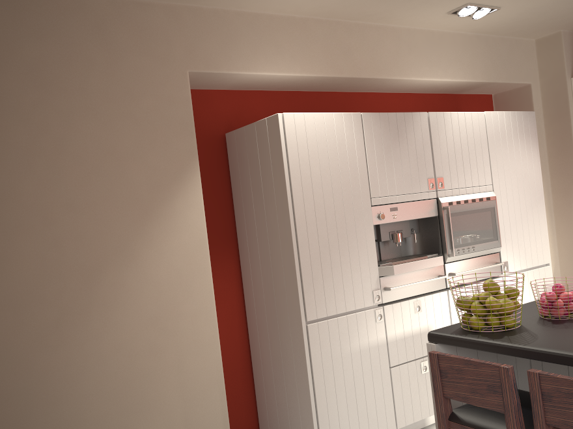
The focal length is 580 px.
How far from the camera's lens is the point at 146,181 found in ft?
10.9

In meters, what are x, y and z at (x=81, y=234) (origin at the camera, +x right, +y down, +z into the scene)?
(-1.11, 0.11, 3.11)

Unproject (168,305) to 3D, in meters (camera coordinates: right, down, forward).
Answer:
(-0.69, 0.53, 3.36)

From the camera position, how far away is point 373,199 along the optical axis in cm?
385

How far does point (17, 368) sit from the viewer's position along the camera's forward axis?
2.90 m

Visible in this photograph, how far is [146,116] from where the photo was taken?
3.35 meters

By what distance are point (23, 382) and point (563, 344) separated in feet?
8.31

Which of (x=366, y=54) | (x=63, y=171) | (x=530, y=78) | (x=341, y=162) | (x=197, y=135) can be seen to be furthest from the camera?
(x=530, y=78)

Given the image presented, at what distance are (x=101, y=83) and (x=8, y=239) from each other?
991mm

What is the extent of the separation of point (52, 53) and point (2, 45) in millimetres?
245

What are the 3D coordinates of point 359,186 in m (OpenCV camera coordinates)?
(0.48, -0.18, 3.79)

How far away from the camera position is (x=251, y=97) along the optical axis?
4247mm

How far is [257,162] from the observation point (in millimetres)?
3751

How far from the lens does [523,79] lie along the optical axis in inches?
209

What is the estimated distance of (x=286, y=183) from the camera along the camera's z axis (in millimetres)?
3495

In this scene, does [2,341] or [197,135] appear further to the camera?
[197,135]

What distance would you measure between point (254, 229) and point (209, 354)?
34.6 inches

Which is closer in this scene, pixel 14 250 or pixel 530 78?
pixel 14 250

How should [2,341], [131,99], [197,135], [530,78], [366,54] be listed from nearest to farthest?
1. [2,341]
2. [131,99]
3. [197,135]
4. [366,54]
5. [530,78]

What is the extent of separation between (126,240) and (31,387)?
0.90 meters

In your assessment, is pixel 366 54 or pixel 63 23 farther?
pixel 366 54

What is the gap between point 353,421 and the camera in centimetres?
366

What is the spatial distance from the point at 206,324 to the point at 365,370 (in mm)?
1084
